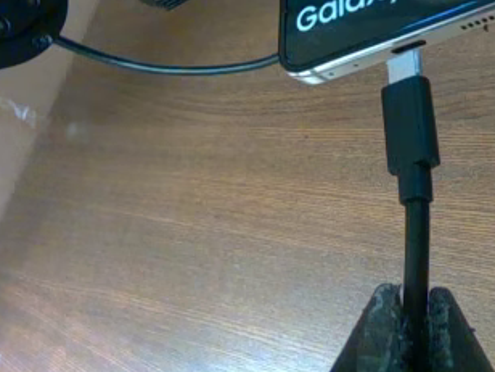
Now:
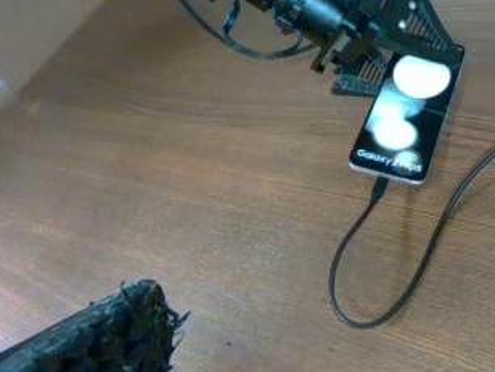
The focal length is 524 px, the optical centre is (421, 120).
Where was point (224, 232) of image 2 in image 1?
[366, 292]
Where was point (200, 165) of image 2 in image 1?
[297, 188]
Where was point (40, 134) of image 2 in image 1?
[87, 167]
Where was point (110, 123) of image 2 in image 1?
[162, 141]
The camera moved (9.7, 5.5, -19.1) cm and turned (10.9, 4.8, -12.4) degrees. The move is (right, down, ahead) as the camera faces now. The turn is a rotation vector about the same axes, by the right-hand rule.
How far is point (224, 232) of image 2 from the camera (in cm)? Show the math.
In image 1: (366, 292)
Lens distortion: small
Corrected for the turn = (366, 292) rotated by (-10.9, -4.8, 12.4) degrees = (264, 391)
Parallax in y = 391 - 232 = 159 px
Pixels from centre = 391 - 120 = 271 px
Depth = (focal length * move down - pixels from centre * move ahead) / parallax = (524 * 5.5 - 271 * (-19.1)) / 159 = (2882 - (-5176.1)) / 159 = 8058.1 / 159 = 50.7 cm
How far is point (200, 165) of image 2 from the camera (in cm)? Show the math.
In image 1: (297, 188)
Lens distortion: small
Corrected for the turn = (297, 188) rotated by (-10.9, -4.8, 12.4) degrees = (220, 260)
Parallax in y = 260 - 165 = 95 px
Pixels from centre = 260 - 120 = 140 px
Depth = (focal length * move down - pixels from centre * move ahead) / parallax = (524 * 5.5 - 140 * (-19.1)) / 95 = (2882 - (-2674)) / 95 = 5556 / 95 = 58.5 cm
